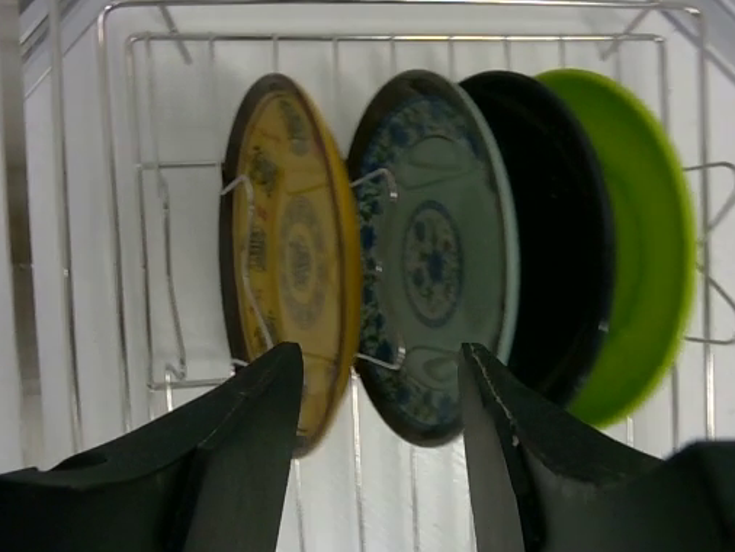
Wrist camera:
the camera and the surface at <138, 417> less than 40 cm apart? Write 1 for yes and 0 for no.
1
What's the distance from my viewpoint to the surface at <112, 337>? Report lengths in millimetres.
around 298 mm
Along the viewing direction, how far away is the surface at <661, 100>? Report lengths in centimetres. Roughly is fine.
around 31 cm
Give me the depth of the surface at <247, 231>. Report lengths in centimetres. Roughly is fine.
around 25 cm
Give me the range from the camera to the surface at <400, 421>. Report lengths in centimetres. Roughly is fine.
around 24 cm
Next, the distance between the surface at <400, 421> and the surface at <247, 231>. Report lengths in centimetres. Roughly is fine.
around 11 cm
